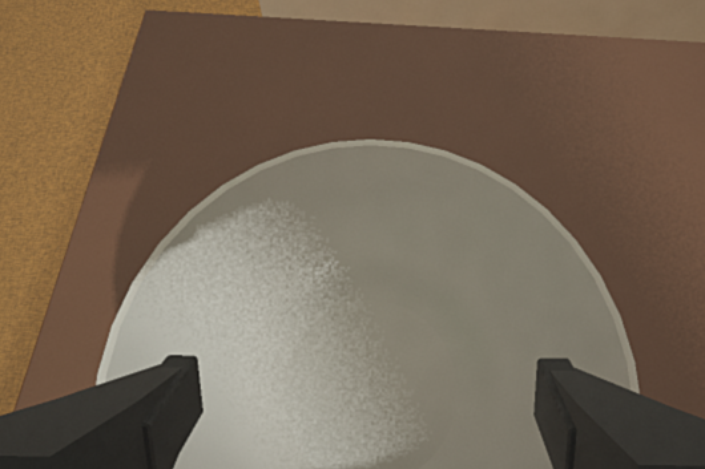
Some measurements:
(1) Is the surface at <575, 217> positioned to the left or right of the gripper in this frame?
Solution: right
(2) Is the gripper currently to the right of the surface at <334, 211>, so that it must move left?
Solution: Yes.
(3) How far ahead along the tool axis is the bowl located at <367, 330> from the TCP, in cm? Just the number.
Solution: 11.2
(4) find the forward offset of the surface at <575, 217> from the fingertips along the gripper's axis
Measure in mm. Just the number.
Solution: 164
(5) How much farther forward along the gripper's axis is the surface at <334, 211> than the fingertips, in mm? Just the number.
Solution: 123
